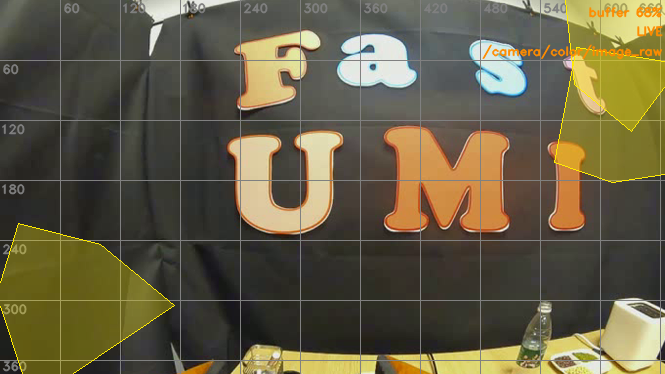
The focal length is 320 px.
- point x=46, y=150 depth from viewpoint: 423 mm.
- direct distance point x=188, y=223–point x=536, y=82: 1199 mm.
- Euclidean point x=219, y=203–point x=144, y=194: 220 mm.
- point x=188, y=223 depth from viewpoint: 822 mm.
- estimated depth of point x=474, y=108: 809 mm.
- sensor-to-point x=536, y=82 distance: 805 mm.
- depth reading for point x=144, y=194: 737 mm.
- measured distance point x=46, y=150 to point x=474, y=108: 1049 mm.
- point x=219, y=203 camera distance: 839 mm.
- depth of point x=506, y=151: 786 mm.
